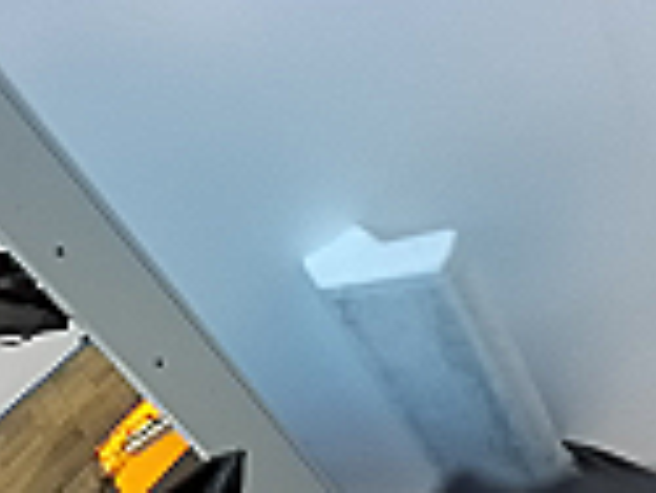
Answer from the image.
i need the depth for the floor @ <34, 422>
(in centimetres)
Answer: 265.0cm
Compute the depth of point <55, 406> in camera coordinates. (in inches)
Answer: 105.7in
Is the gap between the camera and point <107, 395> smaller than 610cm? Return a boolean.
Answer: true
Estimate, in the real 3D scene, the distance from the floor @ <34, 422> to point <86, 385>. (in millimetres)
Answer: 363mm
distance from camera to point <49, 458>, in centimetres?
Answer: 222.8cm
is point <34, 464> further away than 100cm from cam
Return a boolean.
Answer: true
